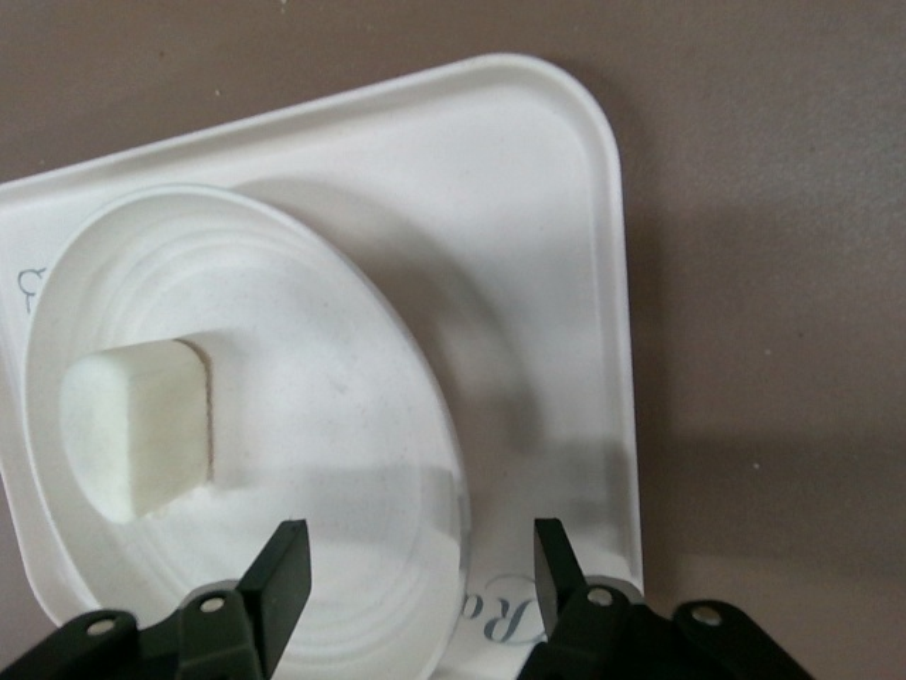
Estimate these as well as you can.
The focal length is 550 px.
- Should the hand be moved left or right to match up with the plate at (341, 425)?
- Left.
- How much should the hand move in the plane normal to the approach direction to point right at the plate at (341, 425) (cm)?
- Left by 3.1 centimeters, up by 2.5 centimeters.
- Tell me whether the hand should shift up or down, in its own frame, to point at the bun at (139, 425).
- Up.
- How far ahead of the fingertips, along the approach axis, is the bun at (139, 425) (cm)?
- 3.4 centimeters.
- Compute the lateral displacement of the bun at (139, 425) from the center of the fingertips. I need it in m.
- Left by 0.102 meters.
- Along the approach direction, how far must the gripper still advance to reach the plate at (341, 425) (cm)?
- 4.0 centimeters.
